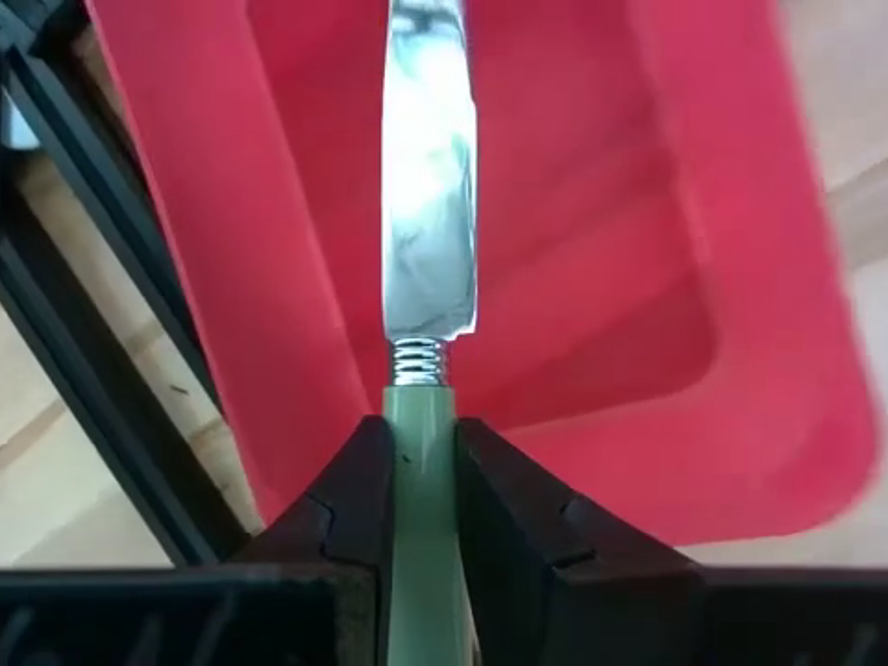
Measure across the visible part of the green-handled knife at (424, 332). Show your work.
Actual size ≈ 1.5 cm
Endpoints: (385, 333), (470, 332)
Apparent size = sqrt((470 - 385)^2 + (333 - 332)^2) = 85 px
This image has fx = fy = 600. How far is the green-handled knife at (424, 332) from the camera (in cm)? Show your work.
Depth = focal length * actual size / apparent size = 600 * 1.5 / 85 = 10.6 cm
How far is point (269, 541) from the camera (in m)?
0.06
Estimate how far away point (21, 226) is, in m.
0.23
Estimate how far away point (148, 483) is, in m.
0.23
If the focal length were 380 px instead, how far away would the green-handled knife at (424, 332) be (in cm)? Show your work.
Depth = focal length * actual size / apparent size = 380 * 1.5 / 85 = 6.7 cm
